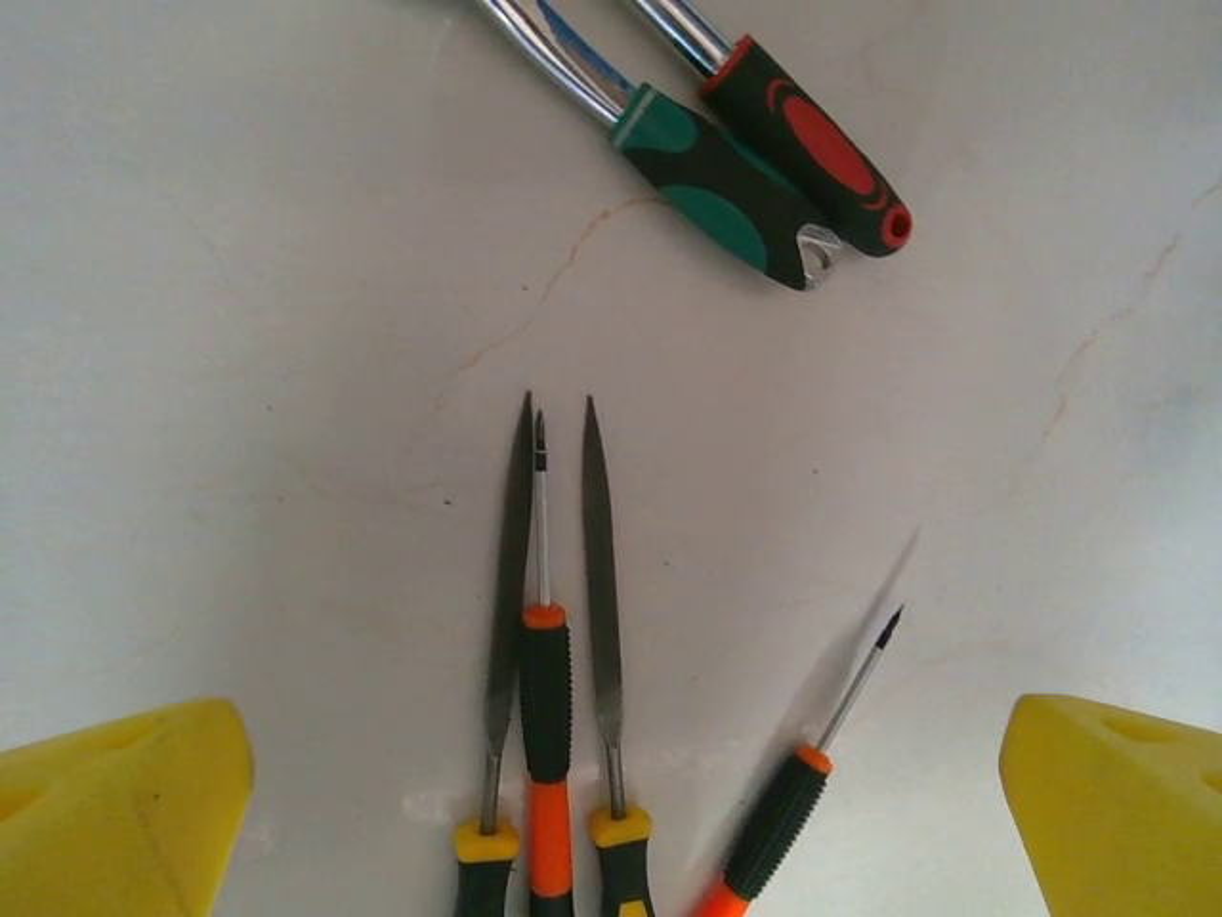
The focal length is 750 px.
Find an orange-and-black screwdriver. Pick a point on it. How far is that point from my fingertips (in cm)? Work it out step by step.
Where the fingertips would meet: pixel (624, 736), depth ≈ 9.4 cm
Orange-and-black screwdriver: pixel (545, 677), depth ≈ 19.0 cm
Ahead = object depth - fingertip depth = 19.0 - 9.4 = 9.6 cm
Right of the fingertips ≈ -1.9 cm
Down from the fingertips ≈ 2.1 cm
Distance = √(ahead² + right² + down²) = √(9.6² + (-1.9)² + 2.1²) = 10.0 cm
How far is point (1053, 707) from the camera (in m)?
0.09
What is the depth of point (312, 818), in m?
0.19
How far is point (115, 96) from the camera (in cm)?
15.7
